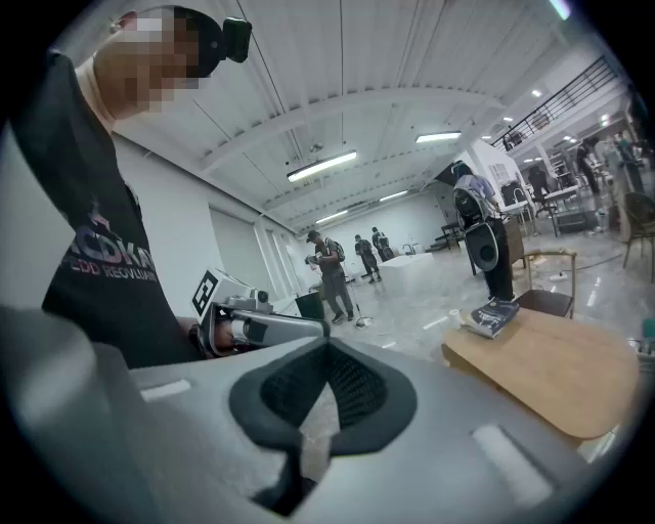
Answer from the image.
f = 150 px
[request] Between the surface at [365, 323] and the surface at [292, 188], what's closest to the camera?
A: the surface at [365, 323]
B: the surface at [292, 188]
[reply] A
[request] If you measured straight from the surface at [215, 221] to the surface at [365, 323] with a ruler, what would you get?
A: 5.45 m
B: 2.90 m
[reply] B
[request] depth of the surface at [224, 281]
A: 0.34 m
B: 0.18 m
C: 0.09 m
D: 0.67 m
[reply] B
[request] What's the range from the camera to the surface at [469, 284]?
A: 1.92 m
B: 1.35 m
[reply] A
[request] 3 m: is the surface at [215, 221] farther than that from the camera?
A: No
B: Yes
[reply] A
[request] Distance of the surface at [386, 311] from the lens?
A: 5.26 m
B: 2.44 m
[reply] B
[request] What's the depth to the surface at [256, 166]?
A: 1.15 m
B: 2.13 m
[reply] B
